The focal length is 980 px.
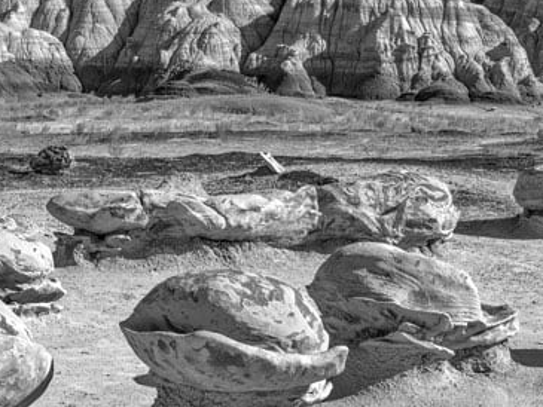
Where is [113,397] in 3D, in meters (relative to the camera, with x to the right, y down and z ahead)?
(-1.03, 1.27, 6.41)

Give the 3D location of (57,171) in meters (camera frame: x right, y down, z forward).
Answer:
(-3.72, -0.56, 16.94)

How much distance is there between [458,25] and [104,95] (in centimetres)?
2374

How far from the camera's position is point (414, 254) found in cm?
706

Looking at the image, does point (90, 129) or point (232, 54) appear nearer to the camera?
point (90, 129)

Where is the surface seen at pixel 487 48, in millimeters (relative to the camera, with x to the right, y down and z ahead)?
(14321, -10334, 65666)

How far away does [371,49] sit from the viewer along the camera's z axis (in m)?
62.4

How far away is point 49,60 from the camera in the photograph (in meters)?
64.3

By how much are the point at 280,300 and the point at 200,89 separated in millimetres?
50466

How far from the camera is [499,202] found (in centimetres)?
1494

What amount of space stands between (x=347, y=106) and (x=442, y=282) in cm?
3995

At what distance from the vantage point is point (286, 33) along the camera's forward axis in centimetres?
6574

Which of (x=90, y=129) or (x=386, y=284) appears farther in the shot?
(x=90, y=129)

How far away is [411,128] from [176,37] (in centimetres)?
3641

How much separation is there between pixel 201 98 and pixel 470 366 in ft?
124

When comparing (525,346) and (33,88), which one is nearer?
(525,346)

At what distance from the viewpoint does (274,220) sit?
10.7 meters

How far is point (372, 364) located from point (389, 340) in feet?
0.69

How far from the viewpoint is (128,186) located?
1557cm

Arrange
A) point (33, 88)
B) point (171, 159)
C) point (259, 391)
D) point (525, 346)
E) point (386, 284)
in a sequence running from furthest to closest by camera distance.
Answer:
point (33, 88), point (171, 159), point (525, 346), point (386, 284), point (259, 391)

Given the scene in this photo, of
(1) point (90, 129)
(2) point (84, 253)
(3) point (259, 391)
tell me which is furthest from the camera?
(1) point (90, 129)

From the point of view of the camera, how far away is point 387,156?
72.1 feet

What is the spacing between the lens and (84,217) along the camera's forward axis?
403 inches
